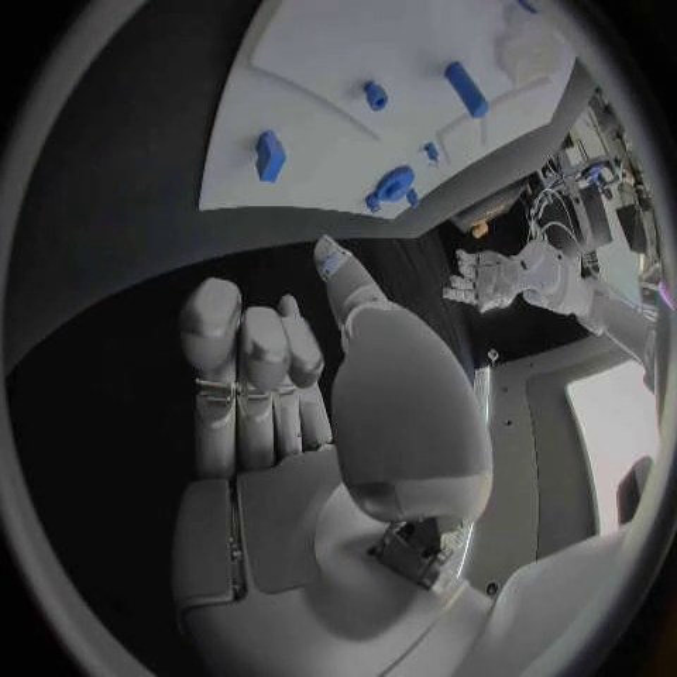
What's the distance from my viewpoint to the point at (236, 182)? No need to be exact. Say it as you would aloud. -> one hundred thirty millimetres
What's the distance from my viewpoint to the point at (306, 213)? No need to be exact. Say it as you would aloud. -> two hundred forty-two millimetres
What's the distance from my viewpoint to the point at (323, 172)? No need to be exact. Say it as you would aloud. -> one hundred seventy-two millimetres
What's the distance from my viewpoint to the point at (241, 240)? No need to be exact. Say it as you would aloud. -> two hundred twenty-two millimetres
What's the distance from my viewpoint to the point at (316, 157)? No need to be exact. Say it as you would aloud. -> one hundred forty-seven millimetres
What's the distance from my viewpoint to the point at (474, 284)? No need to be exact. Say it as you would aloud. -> three hundred fifty-three millimetres
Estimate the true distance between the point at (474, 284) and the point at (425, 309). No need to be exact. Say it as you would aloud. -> one thousand one hundred forty-nine millimetres
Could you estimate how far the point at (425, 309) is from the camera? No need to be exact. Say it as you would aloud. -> one thousand four hundred eighteen millimetres
